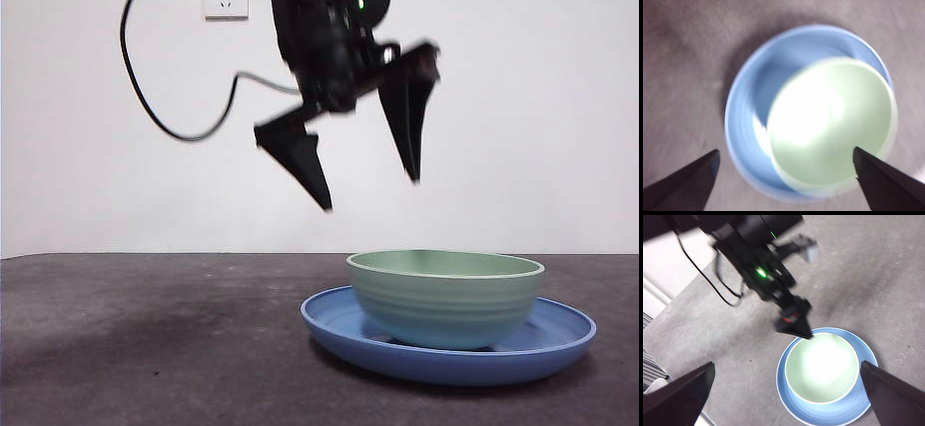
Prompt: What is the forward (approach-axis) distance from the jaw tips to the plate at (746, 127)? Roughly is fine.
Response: About 4 inches.

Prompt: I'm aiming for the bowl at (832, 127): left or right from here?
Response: Right.

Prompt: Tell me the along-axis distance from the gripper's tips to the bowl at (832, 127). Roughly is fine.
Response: About 5 inches.

